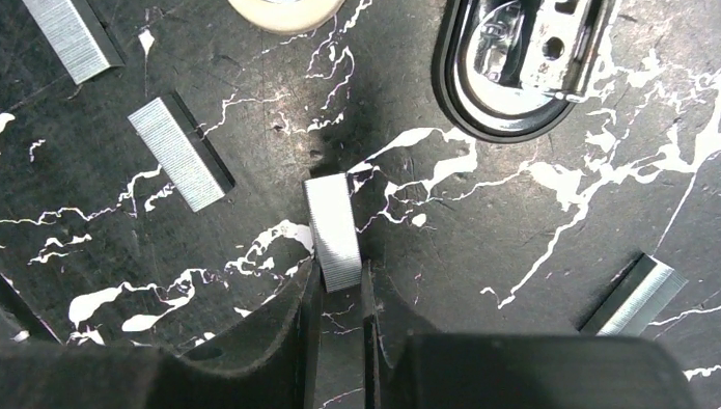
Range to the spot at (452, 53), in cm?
12.2 centimeters

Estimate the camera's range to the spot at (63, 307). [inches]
6.5 inches

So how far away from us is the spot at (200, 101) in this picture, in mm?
138 millimeters

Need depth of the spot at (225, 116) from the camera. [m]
0.139 meters

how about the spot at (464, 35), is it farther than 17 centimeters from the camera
nope

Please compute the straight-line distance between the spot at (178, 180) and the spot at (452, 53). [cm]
8.9 centimeters

